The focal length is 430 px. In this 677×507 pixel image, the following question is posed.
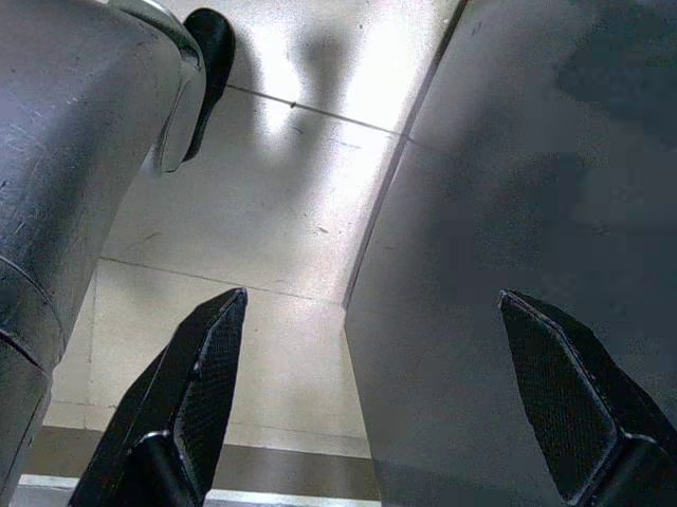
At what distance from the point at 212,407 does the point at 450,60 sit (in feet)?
1.880

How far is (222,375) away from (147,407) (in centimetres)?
1.9

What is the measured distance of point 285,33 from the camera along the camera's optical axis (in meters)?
0.549

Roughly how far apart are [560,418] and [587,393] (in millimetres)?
12

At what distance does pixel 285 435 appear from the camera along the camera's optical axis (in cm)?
79.4

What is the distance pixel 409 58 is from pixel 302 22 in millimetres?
150

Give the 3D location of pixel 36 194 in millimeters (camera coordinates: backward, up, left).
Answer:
(-107, 13, 76)

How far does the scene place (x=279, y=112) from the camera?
0.583 m

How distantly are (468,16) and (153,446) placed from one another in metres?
0.616

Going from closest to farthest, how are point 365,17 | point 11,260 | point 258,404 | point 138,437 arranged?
point 138,437
point 11,260
point 365,17
point 258,404

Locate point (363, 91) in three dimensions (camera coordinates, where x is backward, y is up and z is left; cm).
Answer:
(-58.8, 21.6, -3.4)

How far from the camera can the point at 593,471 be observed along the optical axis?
0.074 meters

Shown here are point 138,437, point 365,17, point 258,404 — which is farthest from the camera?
point 258,404

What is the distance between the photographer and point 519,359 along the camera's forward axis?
0.106 m

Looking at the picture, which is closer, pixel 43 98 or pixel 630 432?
pixel 630 432

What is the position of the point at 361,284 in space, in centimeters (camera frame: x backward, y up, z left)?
(-66.6, -5.6, -3.5)

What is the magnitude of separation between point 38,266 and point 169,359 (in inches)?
2.05

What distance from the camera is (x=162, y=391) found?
0.074 m

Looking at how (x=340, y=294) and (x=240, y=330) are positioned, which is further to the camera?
(x=340, y=294)

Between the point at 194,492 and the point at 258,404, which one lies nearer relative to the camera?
the point at 194,492

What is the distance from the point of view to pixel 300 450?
2.670 feet

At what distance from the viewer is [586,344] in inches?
3.36

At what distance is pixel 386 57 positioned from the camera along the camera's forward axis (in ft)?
1.889
